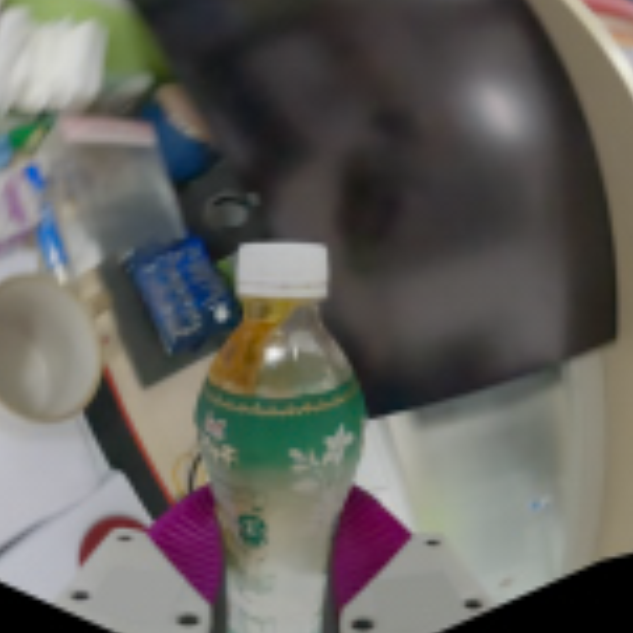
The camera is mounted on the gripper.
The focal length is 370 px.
What's the z-distance of point (496,295) from the camera, in mm?

315 millimetres

Compare the depth of point (10,375) and point (153,236); which is closer to the camera?

point (10,375)

How far into the scene is point (266,199), counting from the camera, in mm?

317 millimetres

quick q: point (320,48) farther from cam than point (500,358)?

no

Depth to point (48,178), please. Use mm.

253 millimetres

Estimate the real-world distance between point (10,375) and point (496,295). Use mm.

408 millimetres

